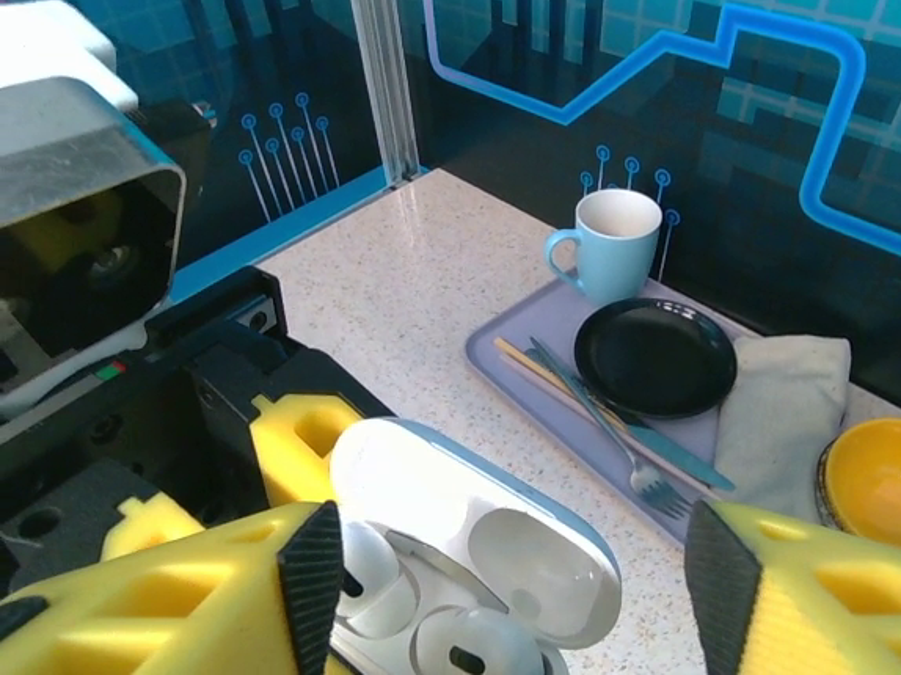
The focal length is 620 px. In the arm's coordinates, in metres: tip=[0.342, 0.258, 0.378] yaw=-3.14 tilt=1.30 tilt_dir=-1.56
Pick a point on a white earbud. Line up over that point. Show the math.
White earbud: pixel (379, 603)
Where the gripper would land: (516, 596)
Gap right in the picture ~ -0.024 m
Gap up in the picture ~ -0.002 m
Picture right, in the arm's axes = (cos(yaw), sin(yaw)) = (cos(-3.14), sin(-3.14)) = (-1.000, -0.002)
Picture up, in the arm's axes = (-sin(yaw), cos(yaw)) = (0.002, -1.000)
Move = gap right * picture right + gap up * picture up = -0.024 * (-1.000, -0.002) + (-0.002) * (0.002, -1.000) = (0.024, 0.002) m
New position = tip + move = (0.342, 0.258) + (0.024, 0.002) = (0.366, 0.260) m
Length of the move = sqrt(0.024**2 + 0.002**2) = 0.024 m
Lined up already (within 0.02 m)? 0.024 >= 0.02, so no
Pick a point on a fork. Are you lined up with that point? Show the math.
Fork: pixel (653, 490)
Where the gripper would land: (516, 596)
Gap right in the picture ~ 0.106 m
Gap up in the picture ~ 0.220 m
Picture right, in the arm's axes = (cos(yaw), sin(yaw)) = (cos(-3.14), sin(-3.14)) = (-1.000, -0.002)
Picture up, in the arm's axes = (-sin(yaw), cos(yaw)) = (0.002, -1.000)
Move = gap right * picture right + gap up * picture up = 0.106 * (-1.000, -0.002) + 0.220 * (0.002, -1.000) = (-0.106, -0.220) m
New position = tip + move = (0.342, 0.258) + (-0.106, -0.220) = (0.236, 0.038) m
Length of the move = sqrt((-0.106)**2 + (-0.220)**2) = 0.244 m
Lined up (within 0.02 m)? 0.244 >= 0.02, so no
